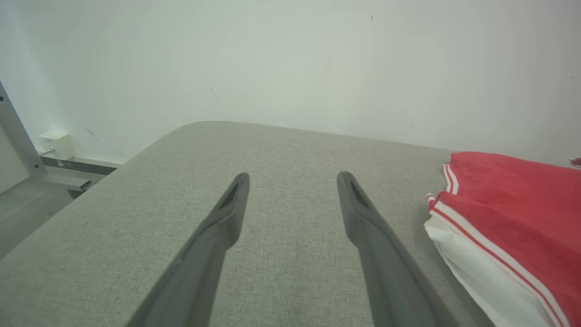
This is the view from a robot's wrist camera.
1. Estimate how far from the lens the spot at pixel 500,146 is.
~64.1 centimetres
2. In this picture, how far from the camera is the spot at pixel 121,263?
~19.9 centimetres
3. distance from camera to the spot at pixel 276,272?
~20.4 centimetres
4. Which one is less deep in the scene, the spot at pixel 115,187 or the spot at pixel 360,15?
the spot at pixel 115,187
5. Estimate how far the spot at pixel 516,156 lies from the spot at pixel 500,146 in the physical scene.
~7.1 centimetres
6. Along the viewing direction, how far away is the spot at pixel 516,156?
~64.9 centimetres
7. How far does the camera sit from the spot at pixel 115,86?
~65.2 centimetres
